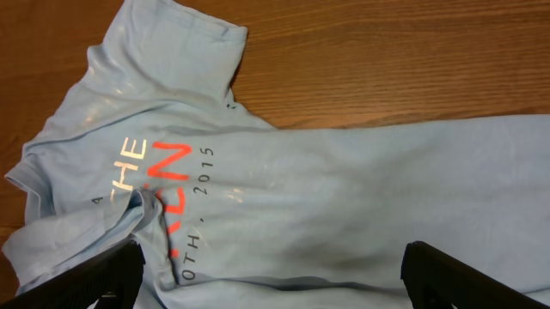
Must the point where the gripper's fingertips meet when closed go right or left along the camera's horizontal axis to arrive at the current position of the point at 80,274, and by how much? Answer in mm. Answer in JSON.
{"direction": "left", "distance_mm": 47}

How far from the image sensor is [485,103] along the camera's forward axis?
247 millimetres

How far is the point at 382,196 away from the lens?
9.74 inches

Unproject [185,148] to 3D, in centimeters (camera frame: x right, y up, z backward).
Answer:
(-9.5, 0.5, -30.3)

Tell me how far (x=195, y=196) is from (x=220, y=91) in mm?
116

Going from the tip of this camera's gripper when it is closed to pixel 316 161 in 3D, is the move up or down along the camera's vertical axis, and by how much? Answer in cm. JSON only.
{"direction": "up", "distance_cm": 2.7}

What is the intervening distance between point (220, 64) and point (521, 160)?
0.297 meters

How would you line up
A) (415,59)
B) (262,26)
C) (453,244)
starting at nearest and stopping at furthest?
(453,244), (415,59), (262,26)

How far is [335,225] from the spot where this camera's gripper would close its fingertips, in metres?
0.173

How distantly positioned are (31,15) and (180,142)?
0.332 metres

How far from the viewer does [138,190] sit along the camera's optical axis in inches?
11.57

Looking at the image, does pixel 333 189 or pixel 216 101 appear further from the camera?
pixel 216 101

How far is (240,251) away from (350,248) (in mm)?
104

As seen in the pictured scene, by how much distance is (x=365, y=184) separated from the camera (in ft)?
0.827

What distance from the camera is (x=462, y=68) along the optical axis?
25.7 cm

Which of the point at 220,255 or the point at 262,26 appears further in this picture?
the point at 262,26

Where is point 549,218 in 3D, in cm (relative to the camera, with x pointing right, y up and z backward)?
(22.1, -5.2, -22.1)

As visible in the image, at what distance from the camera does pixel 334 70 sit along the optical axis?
283mm

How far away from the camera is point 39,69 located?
383 mm

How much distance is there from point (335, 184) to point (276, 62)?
5.56 inches

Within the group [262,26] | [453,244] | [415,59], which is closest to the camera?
[453,244]

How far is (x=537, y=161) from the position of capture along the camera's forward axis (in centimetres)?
23.0

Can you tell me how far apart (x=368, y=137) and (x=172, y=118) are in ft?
0.688

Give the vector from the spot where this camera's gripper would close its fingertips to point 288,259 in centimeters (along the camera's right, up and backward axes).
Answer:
(1.5, -6.5, -16.6)

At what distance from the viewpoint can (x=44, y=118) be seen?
367 mm

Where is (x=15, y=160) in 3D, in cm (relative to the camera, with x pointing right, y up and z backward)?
(-34.1, -0.9, -36.7)

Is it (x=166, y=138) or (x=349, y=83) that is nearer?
(x=349, y=83)
